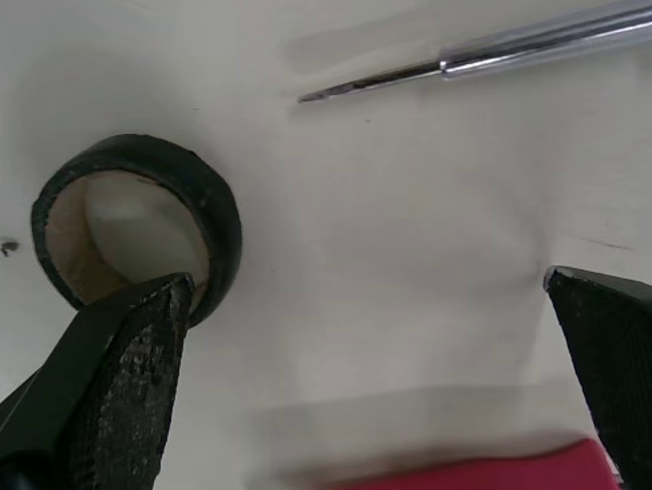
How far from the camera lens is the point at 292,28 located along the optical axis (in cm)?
8.5

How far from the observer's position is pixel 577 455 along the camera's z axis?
0.118m

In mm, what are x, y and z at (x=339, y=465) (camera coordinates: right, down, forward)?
(3, 57, 137)

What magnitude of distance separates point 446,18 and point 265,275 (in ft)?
0.192

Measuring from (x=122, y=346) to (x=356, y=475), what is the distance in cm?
9.0

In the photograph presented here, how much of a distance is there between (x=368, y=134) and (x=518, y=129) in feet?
0.083

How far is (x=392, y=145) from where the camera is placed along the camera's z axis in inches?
3.64

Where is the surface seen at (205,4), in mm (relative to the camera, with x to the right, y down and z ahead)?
(-20, -39, 85)

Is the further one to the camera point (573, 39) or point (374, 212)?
point (374, 212)

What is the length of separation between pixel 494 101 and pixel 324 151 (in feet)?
0.098

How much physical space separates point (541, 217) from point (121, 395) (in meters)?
0.076

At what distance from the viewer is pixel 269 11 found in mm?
85

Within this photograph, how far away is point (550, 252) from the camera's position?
10.0cm

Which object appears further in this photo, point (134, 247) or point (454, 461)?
point (454, 461)

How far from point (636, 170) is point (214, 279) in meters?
0.077

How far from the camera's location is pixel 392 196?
0.097 metres

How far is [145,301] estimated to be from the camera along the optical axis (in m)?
0.078

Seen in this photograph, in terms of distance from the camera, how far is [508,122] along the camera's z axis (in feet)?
0.289

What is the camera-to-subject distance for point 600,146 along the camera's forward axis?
0.088 m

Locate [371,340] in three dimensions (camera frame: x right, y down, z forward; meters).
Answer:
(0.010, 0.021, 0.115)

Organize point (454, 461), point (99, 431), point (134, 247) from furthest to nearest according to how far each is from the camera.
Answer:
point (454, 461) > point (134, 247) > point (99, 431)

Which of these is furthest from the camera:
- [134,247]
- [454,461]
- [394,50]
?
[454,461]

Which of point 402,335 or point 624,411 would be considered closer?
point 624,411
